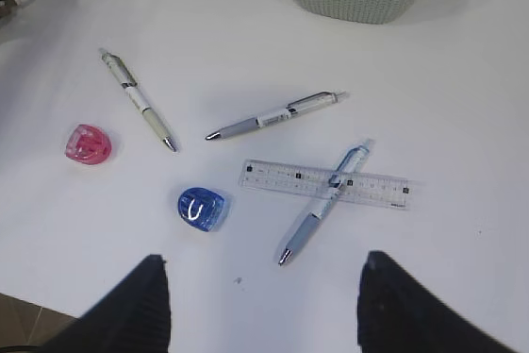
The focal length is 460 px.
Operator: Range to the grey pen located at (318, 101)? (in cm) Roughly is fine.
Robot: Its depth is about 46 centimetres.
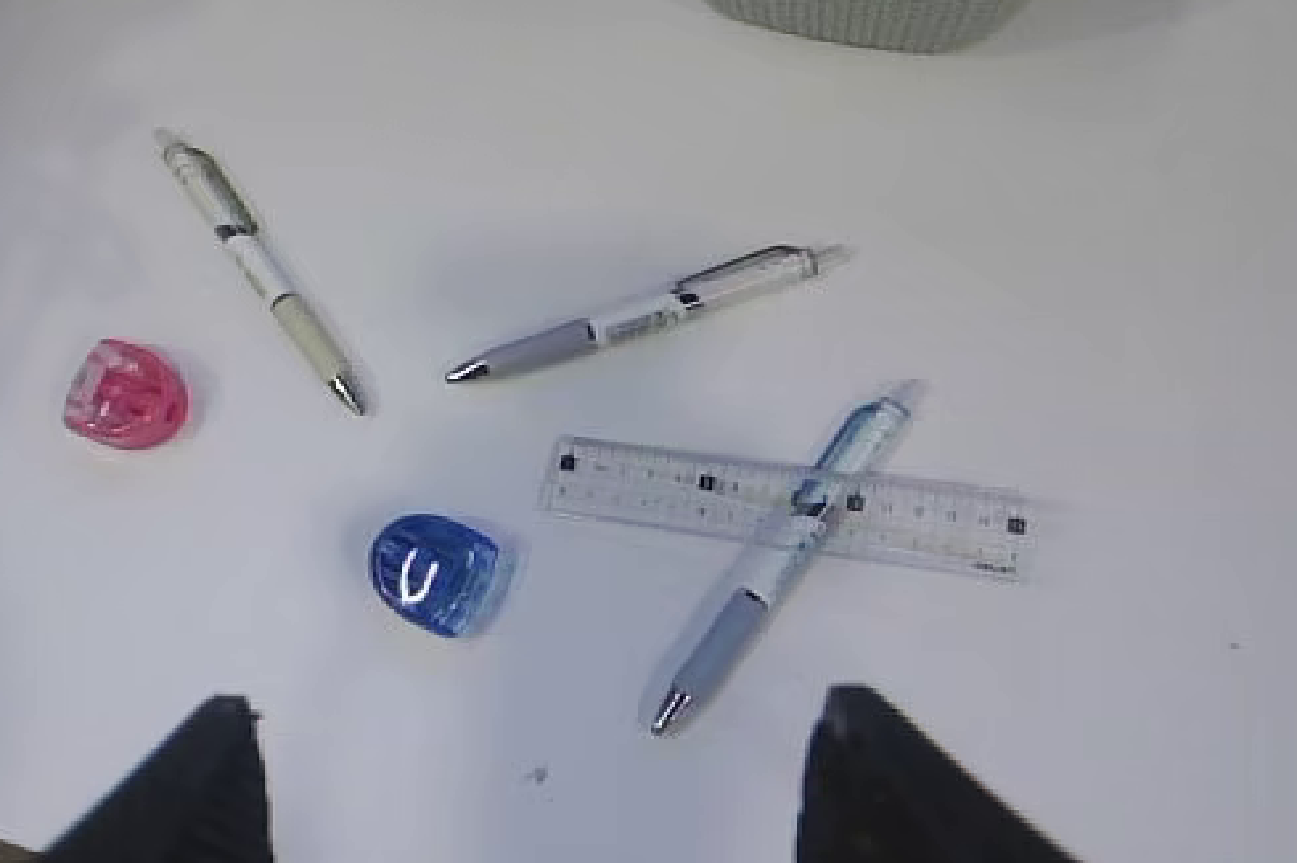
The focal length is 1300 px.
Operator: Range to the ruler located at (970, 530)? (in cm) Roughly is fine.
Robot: Its depth is about 43 centimetres.
